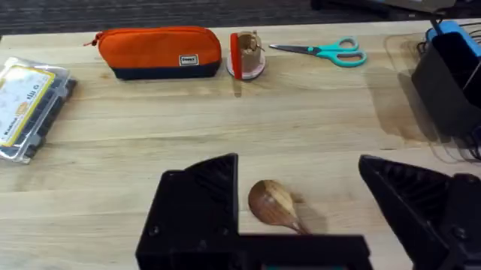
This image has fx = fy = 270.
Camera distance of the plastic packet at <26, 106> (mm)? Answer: 502mm.
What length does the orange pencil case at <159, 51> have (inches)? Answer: 9.1in.
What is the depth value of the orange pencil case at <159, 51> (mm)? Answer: 517mm.
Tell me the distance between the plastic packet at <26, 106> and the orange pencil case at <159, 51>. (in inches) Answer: 10.3in.
